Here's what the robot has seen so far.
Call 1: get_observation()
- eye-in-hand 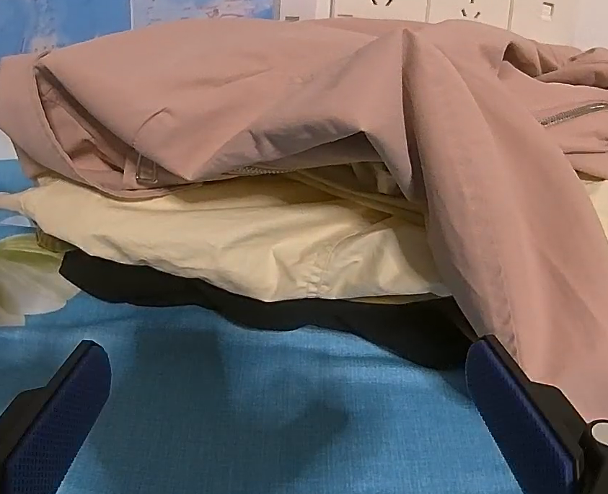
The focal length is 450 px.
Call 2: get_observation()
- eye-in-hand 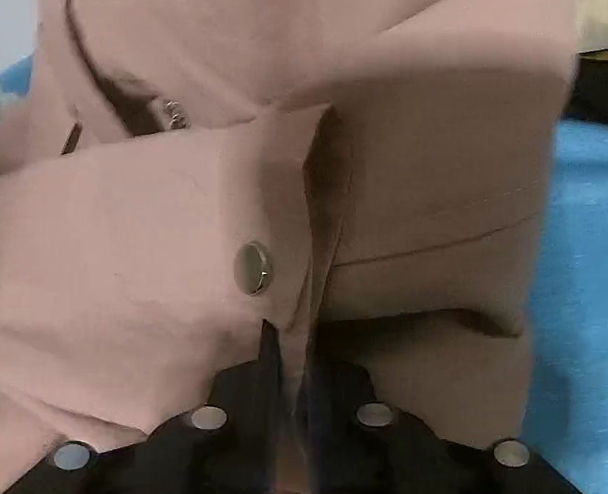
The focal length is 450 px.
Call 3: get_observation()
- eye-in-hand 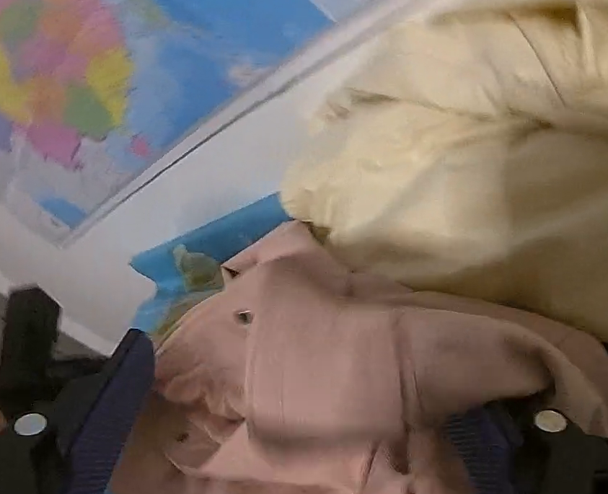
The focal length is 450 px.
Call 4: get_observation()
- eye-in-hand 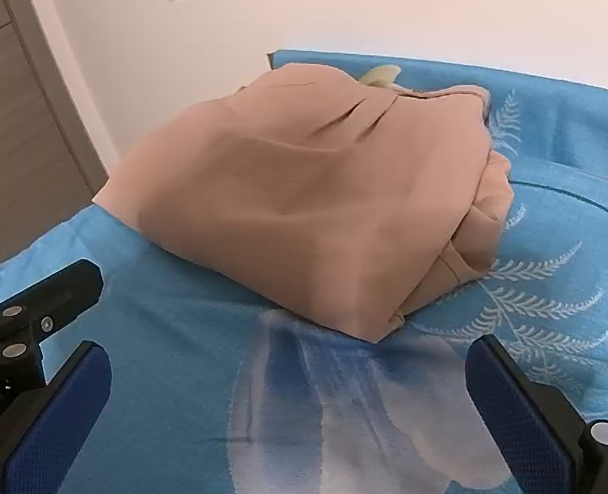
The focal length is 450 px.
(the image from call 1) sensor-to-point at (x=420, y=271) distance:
21.9 cm
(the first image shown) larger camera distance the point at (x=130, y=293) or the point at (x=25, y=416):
the point at (x=130, y=293)
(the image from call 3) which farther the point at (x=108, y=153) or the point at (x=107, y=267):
the point at (x=107, y=267)
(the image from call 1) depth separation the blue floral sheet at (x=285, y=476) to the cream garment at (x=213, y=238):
3.3 cm
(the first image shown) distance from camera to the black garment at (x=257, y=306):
28.1 cm
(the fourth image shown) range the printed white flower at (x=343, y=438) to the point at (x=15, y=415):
15.0 cm
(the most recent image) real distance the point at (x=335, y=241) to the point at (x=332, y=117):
14.2 cm
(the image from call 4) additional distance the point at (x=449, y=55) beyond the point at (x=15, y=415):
28.7 cm
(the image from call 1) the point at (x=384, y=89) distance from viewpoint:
17.4 cm
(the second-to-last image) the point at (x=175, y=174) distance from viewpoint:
44.6 cm
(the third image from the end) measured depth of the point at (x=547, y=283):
12.0 cm
